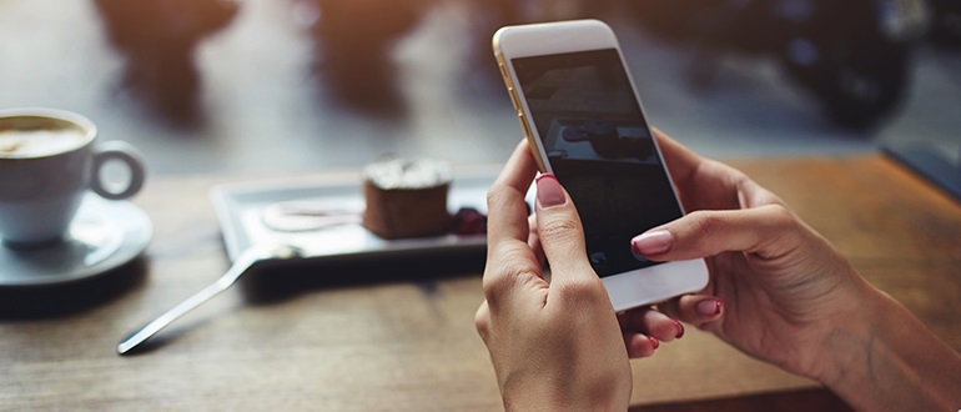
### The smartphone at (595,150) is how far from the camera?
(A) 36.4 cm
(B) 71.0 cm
B

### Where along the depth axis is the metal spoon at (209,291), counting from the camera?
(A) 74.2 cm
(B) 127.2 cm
A

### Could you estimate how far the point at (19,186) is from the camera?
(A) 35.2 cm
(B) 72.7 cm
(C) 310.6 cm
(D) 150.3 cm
B

